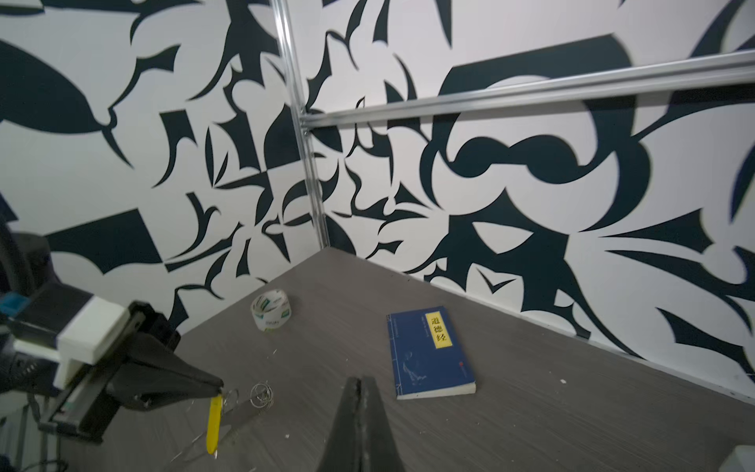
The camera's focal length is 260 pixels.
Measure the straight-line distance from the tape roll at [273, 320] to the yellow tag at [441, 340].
Roughly 376mm in a straight line.
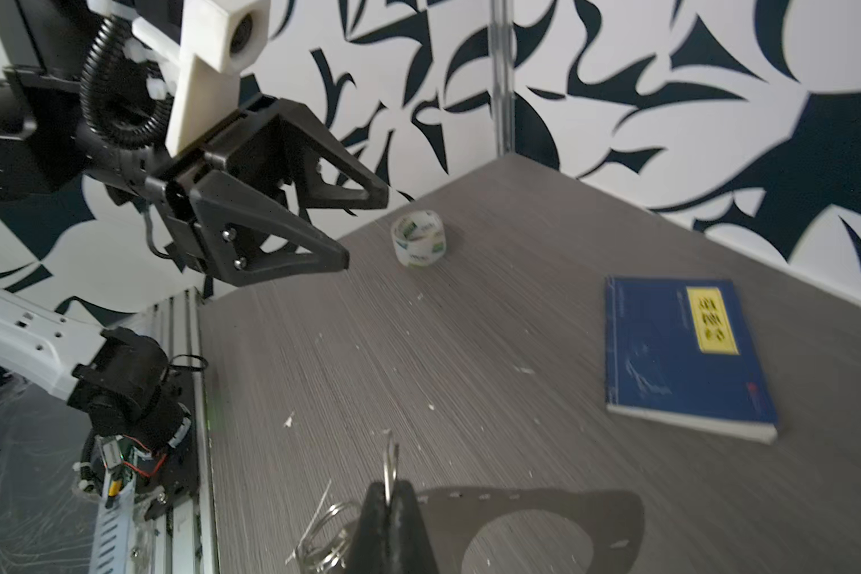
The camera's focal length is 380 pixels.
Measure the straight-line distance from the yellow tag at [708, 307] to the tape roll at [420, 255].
Roughly 370mm in a straight line.
